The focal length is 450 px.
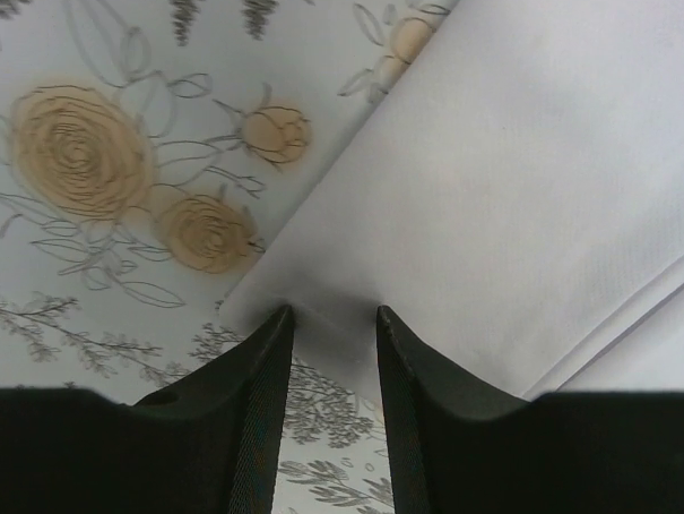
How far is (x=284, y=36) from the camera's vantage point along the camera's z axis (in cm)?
11.3

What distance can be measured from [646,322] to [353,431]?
117 millimetres

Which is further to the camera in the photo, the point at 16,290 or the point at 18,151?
the point at 16,290

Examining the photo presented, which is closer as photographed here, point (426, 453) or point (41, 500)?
point (41, 500)

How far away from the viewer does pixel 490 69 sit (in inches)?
4.68

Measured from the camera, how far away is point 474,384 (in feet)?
0.275

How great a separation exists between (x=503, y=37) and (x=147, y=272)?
0.126m

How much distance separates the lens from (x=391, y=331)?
0.118 meters

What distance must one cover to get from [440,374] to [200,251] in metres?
0.087

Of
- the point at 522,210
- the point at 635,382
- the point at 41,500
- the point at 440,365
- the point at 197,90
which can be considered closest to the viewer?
the point at 41,500

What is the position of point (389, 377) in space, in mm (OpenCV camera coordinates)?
(12, 30, 112)

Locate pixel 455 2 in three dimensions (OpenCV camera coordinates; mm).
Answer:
(28, -63, 110)

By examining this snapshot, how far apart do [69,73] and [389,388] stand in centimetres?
11.7

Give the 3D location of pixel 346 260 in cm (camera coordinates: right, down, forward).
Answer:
(0.1, 0.1, 14.6)

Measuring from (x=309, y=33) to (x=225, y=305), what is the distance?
0.291ft

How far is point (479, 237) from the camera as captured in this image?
0.475 ft

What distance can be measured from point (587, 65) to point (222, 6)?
9.7 cm

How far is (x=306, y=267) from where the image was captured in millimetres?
147

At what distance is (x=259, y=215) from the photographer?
0.447 feet

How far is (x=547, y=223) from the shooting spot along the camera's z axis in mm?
141

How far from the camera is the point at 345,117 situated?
123 millimetres

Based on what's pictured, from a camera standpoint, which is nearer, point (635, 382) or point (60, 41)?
point (60, 41)

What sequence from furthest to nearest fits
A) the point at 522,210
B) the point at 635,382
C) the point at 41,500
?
the point at 635,382, the point at 522,210, the point at 41,500
